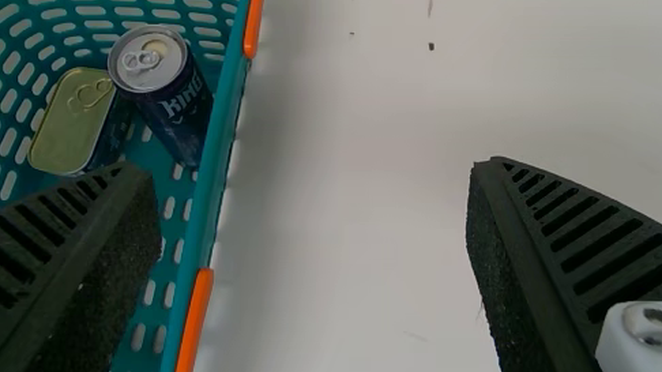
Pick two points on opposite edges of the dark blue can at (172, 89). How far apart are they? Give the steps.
Actual span ≈ 5.0 cm
Edge pixels: (143, 115), (197, 69)
Apparent span = √((197 - 143)² + (115 - 69)²) = 71 px
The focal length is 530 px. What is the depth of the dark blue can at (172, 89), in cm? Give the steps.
Depth = focal length · actual span / apparent span = 530 · 5.0 / 71 = 37.3 cm
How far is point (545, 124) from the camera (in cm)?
35.9
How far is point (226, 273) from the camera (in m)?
0.319
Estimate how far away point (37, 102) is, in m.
0.486
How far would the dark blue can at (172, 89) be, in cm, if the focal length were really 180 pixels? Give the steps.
Depth = focal length · actual span / apparent span = 180 · 5.0 / 71 = 12.7 cm
